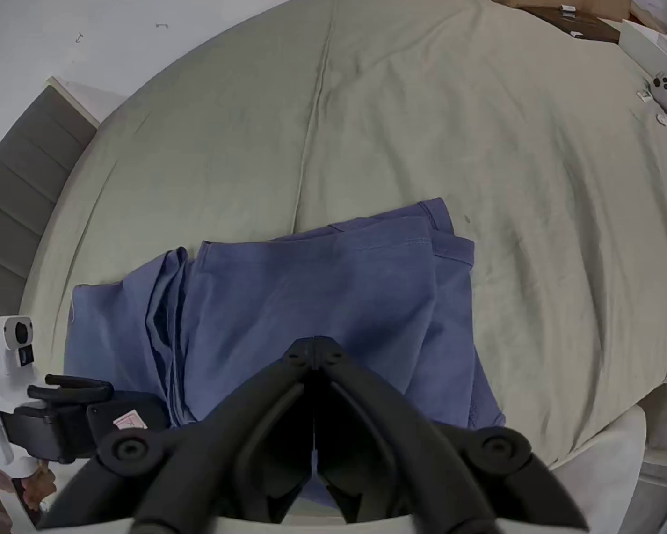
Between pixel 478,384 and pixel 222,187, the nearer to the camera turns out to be pixel 478,384.
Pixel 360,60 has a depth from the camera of 27.9 cm.
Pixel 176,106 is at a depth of 41.9 cm.
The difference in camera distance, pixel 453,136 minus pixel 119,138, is -29.7 cm.
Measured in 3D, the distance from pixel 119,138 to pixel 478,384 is 84.7 cm.
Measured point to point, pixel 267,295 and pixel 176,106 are 51.5 cm apart.
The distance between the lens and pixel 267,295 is 16.9 cm.
